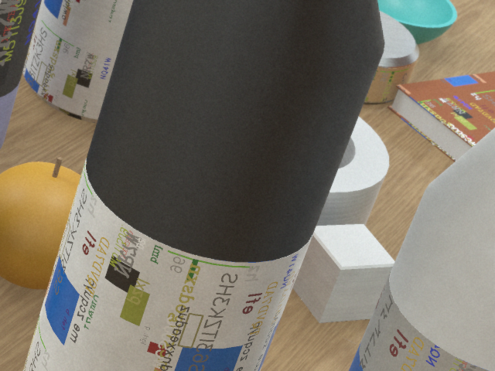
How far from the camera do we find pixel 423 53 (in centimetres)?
117.1

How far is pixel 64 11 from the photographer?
3.026ft

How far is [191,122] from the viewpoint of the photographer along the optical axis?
560 millimetres

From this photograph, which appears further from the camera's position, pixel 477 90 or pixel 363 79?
pixel 477 90

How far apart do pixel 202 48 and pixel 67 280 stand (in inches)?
4.63

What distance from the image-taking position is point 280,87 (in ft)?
1.806

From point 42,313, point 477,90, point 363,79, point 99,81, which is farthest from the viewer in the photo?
point 477,90

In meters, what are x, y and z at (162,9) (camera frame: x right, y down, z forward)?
(-0.028, -0.058, 0.556)

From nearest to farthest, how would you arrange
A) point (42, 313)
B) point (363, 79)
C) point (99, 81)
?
point (363, 79)
point (42, 313)
point (99, 81)

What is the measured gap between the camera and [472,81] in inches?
43.88

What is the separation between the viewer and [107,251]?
0.596m

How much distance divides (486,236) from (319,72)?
0.268ft

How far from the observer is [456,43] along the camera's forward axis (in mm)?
1203

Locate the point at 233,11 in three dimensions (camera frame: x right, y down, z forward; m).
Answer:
(-0.004, -0.056, 0.545)

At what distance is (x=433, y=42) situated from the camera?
46.92 inches

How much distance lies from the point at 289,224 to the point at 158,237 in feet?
0.151

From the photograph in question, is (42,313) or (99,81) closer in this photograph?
(42,313)

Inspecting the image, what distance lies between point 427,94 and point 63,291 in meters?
0.500

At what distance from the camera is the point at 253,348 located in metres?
0.622

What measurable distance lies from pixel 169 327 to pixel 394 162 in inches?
17.49

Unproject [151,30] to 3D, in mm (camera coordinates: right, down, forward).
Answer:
(-32, -52, 561)

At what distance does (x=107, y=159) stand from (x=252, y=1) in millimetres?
84
